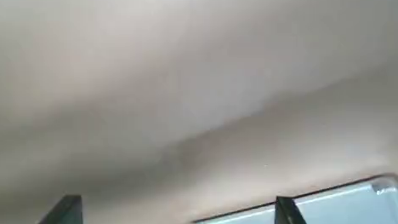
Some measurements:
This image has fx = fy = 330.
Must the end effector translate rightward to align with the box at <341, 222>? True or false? true
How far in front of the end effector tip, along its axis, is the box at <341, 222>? Close to 141 mm.
